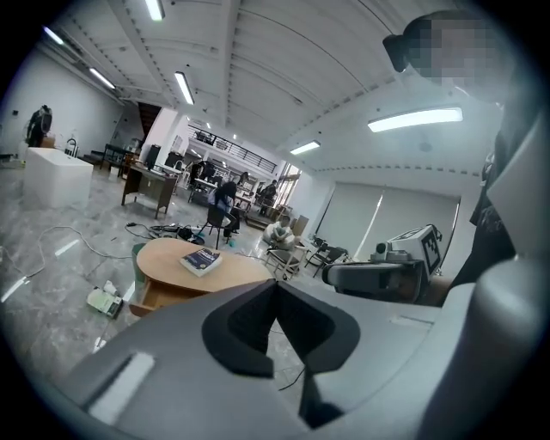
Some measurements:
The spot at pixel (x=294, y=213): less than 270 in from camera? yes
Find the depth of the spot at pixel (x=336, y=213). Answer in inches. 154.1 in.
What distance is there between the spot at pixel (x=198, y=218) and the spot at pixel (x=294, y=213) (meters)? The distance is about 3.755 m.
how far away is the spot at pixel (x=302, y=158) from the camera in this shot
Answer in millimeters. Estimated at 4433 mm.
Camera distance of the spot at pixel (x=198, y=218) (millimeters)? It's roughly 2816 mm from the lens.
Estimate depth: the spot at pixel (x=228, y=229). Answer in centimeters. I'd say 213.0 cm.
